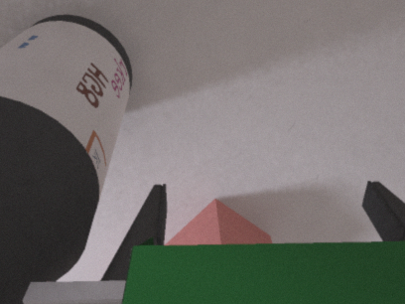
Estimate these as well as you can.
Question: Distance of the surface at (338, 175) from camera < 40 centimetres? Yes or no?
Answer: yes

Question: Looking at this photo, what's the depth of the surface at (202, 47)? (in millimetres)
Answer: Its depth is about 217 millimetres.

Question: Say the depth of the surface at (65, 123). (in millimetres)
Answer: Estimated at 122 millimetres.

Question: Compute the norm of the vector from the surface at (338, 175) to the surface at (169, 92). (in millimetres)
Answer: About 128 millimetres.

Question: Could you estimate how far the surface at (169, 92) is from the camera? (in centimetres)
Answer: The surface at (169, 92) sits about 23.0 centimetres away.

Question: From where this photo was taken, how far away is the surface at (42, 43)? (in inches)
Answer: It's roughly 6.3 inches from the lens.

